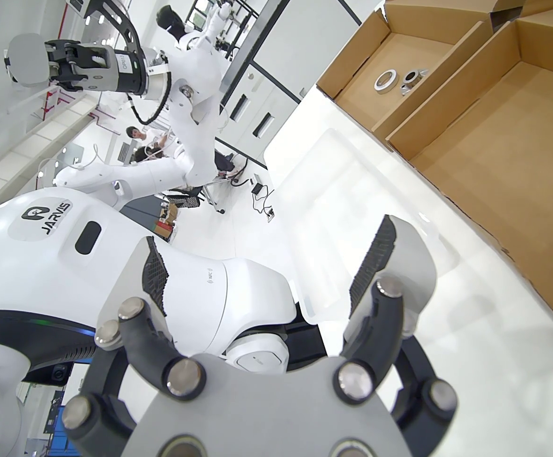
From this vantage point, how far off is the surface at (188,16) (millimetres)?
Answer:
4448 mm
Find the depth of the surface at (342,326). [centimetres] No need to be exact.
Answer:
37 cm
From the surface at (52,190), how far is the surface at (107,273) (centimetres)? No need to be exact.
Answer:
18 cm
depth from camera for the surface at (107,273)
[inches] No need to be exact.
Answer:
13 in
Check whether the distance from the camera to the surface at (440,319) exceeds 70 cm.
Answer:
no
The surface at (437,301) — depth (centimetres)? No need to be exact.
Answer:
28 cm
